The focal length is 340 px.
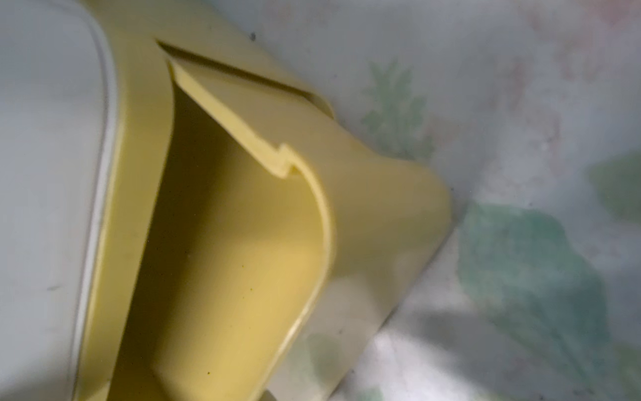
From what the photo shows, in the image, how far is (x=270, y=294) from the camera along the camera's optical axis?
14.2 centimetres

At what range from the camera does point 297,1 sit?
5.22 inches

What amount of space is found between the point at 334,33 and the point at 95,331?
11.3cm

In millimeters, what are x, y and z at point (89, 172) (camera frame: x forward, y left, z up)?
(63, 42, 4)

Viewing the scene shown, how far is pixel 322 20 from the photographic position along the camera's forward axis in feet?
0.415

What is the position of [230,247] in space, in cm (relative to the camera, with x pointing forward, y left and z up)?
(15.4, 4.2, -2.1)

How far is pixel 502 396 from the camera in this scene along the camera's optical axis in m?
0.094

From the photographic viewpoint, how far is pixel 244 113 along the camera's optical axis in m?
0.068

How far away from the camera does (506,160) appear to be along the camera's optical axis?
0.307 feet

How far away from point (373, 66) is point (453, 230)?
0.183 ft

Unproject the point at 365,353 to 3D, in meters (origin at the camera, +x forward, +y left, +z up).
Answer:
(0.120, -0.017, -0.054)

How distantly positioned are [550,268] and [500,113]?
0.134 ft

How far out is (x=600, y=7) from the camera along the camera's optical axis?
3.24 inches

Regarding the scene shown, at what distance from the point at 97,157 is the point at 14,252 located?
0.022 m

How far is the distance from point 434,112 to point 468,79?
1.2cm

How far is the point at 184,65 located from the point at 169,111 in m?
0.011

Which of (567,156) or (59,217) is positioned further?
(567,156)

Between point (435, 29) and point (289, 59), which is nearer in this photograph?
point (435, 29)

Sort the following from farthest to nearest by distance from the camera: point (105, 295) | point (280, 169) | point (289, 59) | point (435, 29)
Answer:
point (289, 59) → point (435, 29) → point (105, 295) → point (280, 169)

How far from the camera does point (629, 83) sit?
79mm

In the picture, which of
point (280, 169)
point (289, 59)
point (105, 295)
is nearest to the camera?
point (280, 169)

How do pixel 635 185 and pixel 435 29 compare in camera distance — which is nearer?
pixel 635 185

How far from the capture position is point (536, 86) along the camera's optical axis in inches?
3.52
